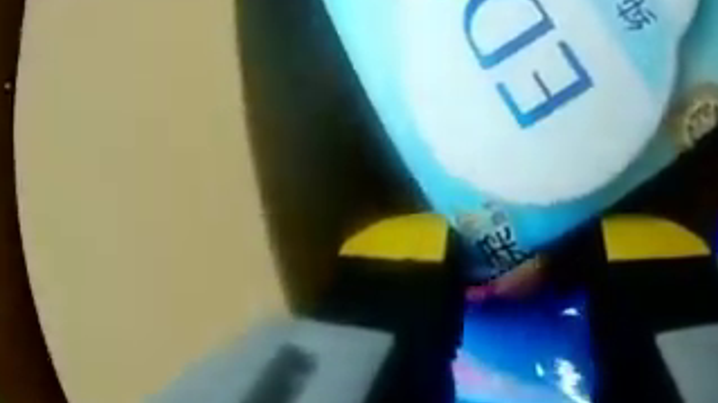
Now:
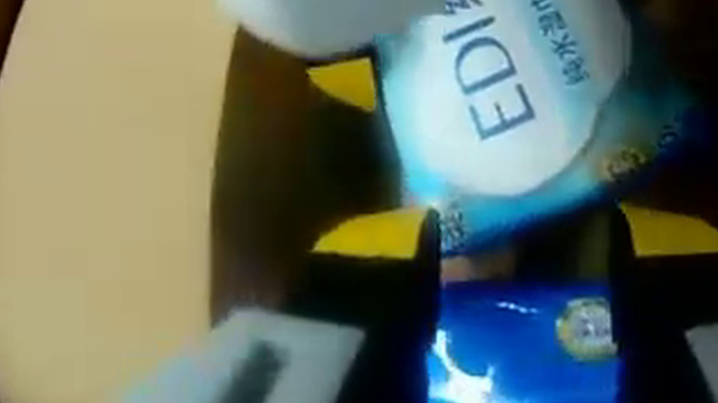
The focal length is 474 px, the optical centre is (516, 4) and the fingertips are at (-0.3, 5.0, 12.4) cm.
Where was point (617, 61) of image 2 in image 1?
out of view
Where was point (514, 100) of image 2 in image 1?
[558, 64]
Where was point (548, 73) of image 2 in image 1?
[599, 17]
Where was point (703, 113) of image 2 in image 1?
out of view
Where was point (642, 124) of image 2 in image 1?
out of view
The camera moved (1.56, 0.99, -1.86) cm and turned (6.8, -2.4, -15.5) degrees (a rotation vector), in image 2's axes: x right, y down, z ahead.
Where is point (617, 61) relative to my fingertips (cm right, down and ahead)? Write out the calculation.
Match in image 1: out of view, so can't triangulate
Estimated depth: about 13.6 cm
Right of the camera = (x - centre x) * depth / focal length = (617 - 516) * 13.6 / 474 = 2.9 cm
Down from the camera = (y - centre y) * depth / focal length = (61 - 4) * 13.6 / 474 = 1.6 cm
From the fingertips = (right, down, depth) - fingertips = (2.9, 1.6, 13.6) - (-0.3, 5.0, 12.4) = (3.2, -3.4, 1.2) cm
Would closing now pinch that exact spot? no
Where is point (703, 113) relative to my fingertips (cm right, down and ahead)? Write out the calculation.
Match in image 1: out of view, so can't triangulate
Estimated depth: about 13.7 cm
Right of the camera: about 5.8 cm
Down from the camera: about 3.4 cm
From the fingertips = (right, down, depth) - fingertips = (5.8, 3.4, 13.7) - (-0.3, 5.0, 12.4) = (6.1, -1.6, 1.3) cm
Would closing now pinch that exact spot? no
